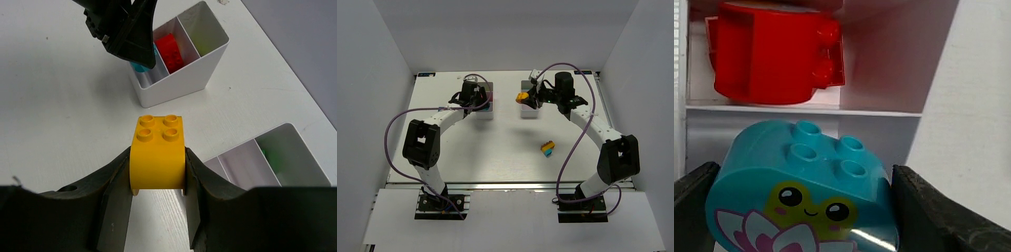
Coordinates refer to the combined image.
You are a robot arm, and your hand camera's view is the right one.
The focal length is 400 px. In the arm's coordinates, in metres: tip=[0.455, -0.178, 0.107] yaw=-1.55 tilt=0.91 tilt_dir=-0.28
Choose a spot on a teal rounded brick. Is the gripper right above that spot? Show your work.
Teal rounded brick: at (801, 206)
Where the gripper would land: (806, 173)
Offset right in the image: about -0.012 m
Offset up in the image: about -0.004 m
Image right, in the arm's axes = (cos(yaw), sin(yaw)) = (cos(-1.55), sin(-1.55)) = (0.021, -1.000)
Image up, in the arm's axes = (-sin(yaw), cos(yaw)) = (1.000, 0.021)
Move = offset right * image right + offset up * image up = -0.012 * (0.021, -1.000) + (-0.004) * (1.000, 0.021) = (-0.004, 0.012) m
Goal = tip + move = (0.455, -0.178) + (-0.004, 0.012) = (0.451, -0.166) m
Length of the move = sqrt((-0.004)^2 + 0.012^2) = 0.013 m
Lined up (within 0.02 m)? 0.013 < 0.02, so yes
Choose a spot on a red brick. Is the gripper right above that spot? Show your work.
Red brick: at (772, 54)
Where the gripper would land: (806, 173)
Offset right in the image: about -0.014 m
Offset up in the image: about 0.042 m
Image right, in the arm's axes = (cos(yaw), sin(yaw)) = (cos(-1.55), sin(-1.55)) = (0.021, -1.000)
Image up, in the arm's axes = (-sin(yaw), cos(yaw)) = (1.000, 0.021)
Move = offset right * image right + offset up * image up = -0.014 * (0.021, -1.000) + 0.042 * (1.000, 0.021) = (0.042, 0.015) m
Goal = tip + move = (0.455, -0.178) + (0.042, 0.015) = (0.497, -0.163) m
Length of the move = sqrt(0.042^2 + 0.015^2) = 0.045 m
Lined up (within 0.02 m)? 0.045 >= 0.02, so no
